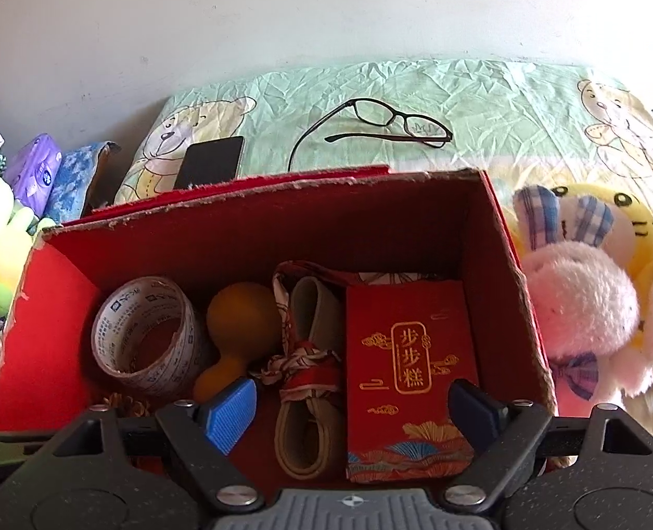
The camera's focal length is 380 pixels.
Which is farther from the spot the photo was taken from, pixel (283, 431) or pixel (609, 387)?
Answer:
Pixel (283, 431)
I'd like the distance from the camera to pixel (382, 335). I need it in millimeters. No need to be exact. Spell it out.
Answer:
Two hundred twenty-eight millimetres
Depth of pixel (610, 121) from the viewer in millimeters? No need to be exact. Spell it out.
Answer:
Three hundred eighty-four millimetres
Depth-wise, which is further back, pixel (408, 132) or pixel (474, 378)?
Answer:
Pixel (408, 132)
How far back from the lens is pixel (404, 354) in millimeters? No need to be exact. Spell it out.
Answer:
Two hundred twenty millimetres
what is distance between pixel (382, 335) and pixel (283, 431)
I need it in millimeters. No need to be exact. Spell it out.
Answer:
Eighty-two millimetres
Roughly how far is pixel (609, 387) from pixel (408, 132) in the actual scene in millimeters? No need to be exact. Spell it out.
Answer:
Three hundred fourteen millimetres
